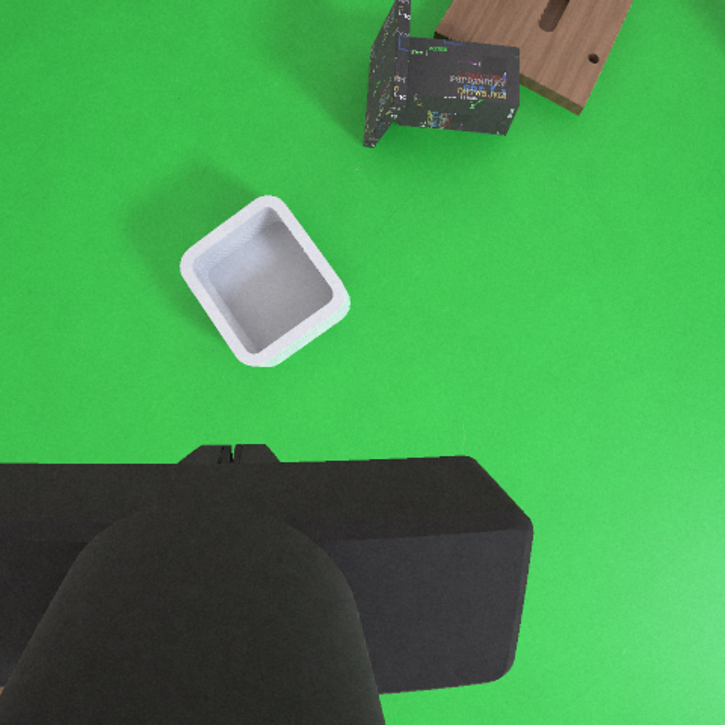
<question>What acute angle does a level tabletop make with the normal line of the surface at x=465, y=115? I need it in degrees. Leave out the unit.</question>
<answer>0</answer>
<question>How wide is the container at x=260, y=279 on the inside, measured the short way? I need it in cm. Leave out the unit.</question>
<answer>7</answer>
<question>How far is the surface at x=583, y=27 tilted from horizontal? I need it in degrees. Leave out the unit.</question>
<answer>0</answer>
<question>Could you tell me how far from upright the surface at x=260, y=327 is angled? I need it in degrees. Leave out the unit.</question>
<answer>90</answer>
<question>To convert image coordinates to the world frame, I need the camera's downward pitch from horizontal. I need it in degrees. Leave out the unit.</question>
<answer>87</answer>
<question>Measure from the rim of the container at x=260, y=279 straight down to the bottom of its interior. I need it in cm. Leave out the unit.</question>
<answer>4</answer>
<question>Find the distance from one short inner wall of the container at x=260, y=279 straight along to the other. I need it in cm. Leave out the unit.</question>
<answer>8</answer>
